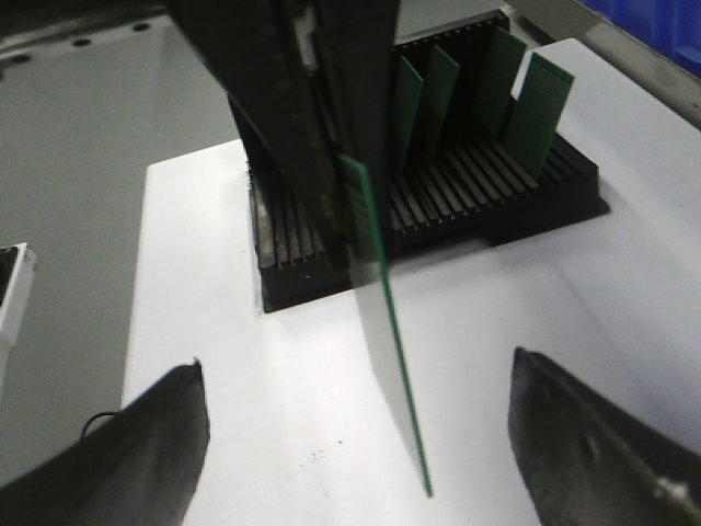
Q: Not the pixel distance, the real one: how far is the surface at (441, 132) from the surface at (462, 495)?
A. 0.138m
B. 0.302m
C. 0.063m
D. 0.663m
A: B.
Q: is the surface at (635, 277) further away than 0.2m from cam
A. No
B. Yes
A: B.
Q: What's the camera depth reading for the surface at (157, 421)?
A. 0.055m
B. 0.149m
C. 0.034m
D. 0.091m
A: D.
Q: What's farther from the viewpoint: the surface at (462, 495) or the surface at (441, 132)?
A. the surface at (441, 132)
B. the surface at (462, 495)
A: A.
Q: Is the surface at (436, 150) nearer to the camera than the surface at (371, 500), or the other way round?
A. the surface at (371, 500)
B. the surface at (436, 150)
A: A.
Q: Camera distance of the surface at (623, 377)?
A. 0.534m
B. 0.316m
A: B.
